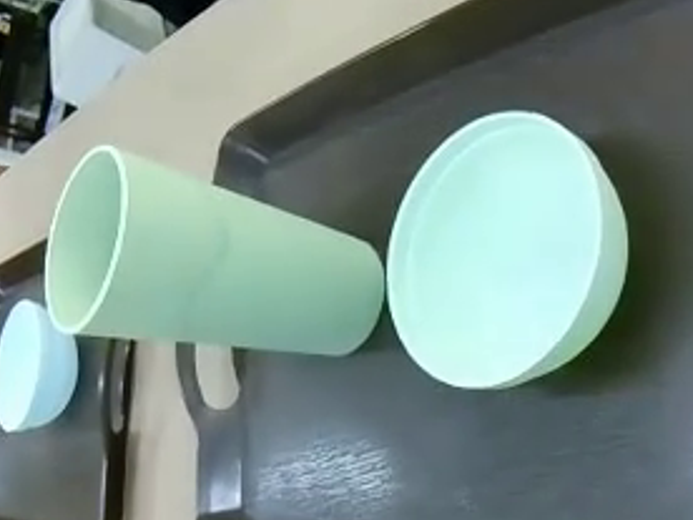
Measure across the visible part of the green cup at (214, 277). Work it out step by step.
Actual span ≈ 7.4 cm
Edges: (209, 344), (222, 189)
Apparent span = √((222 − 209)² + (344 − 189)²) = 156 px
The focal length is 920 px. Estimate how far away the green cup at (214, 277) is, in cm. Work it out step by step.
Distance = focal length × actual span / apparent span = 920 × 7.4 / 156 = 43.6 cm
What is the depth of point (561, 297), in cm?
37.7
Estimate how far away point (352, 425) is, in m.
0.493
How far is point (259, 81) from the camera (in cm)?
61.2
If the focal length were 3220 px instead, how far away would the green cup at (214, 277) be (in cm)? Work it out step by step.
Distance = focal length × actual span / apparent span = 3220 × 7.4 / 156 = 152.7 cm
